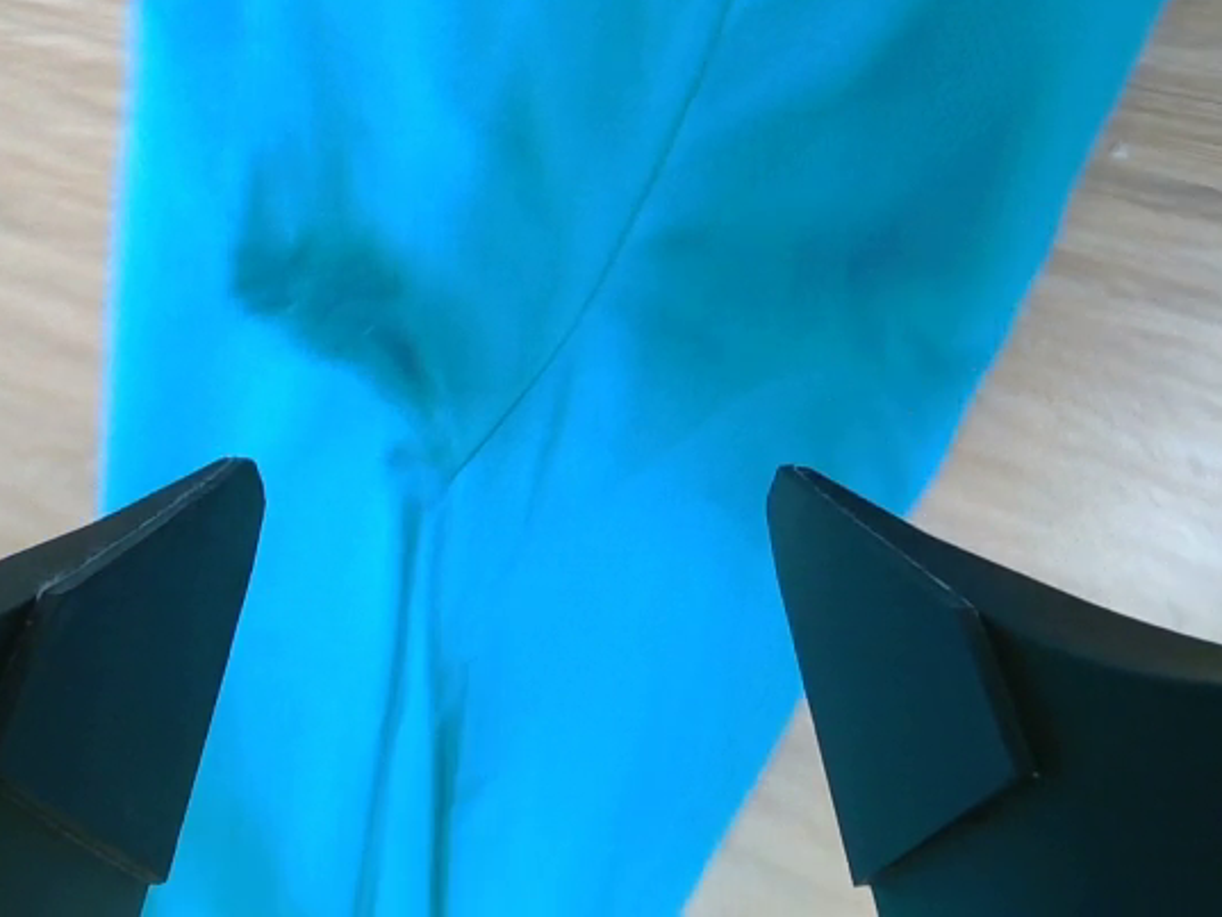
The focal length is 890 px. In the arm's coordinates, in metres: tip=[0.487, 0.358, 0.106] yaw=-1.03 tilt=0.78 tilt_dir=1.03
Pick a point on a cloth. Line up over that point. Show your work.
Cloth: at (595, 176)
Spot straight below the gripper: (628, 397)
Error right in the picture ~ -0.007 m
Error up in the picture ~ 0.050 m
Picture right, in the arm's axes = (cos(yaw), sin(yaw)) = (cos(-1.03), sin(-1.03)) = (0.515, -0.857)
Picture up, in the arm's axes = (-sin(yaw), cos(yaw)) = (0.857, 0.515)
Move = error right * picture right + error up * picture up = -0.007 * (0.515, -0.857) + 0.050 * (0.857, 0.515) = (0.039, 0.032) m
Target = tip + move = (0.487, 0.358) + (0.039, 0.032) = (0.526, 0.390) m
Distance to move = sqrt(0.039**2 + 0.032**2) = 0.050 m
Lined up before the move (within 0.02 m)? 0.050 >= 0.02, so no
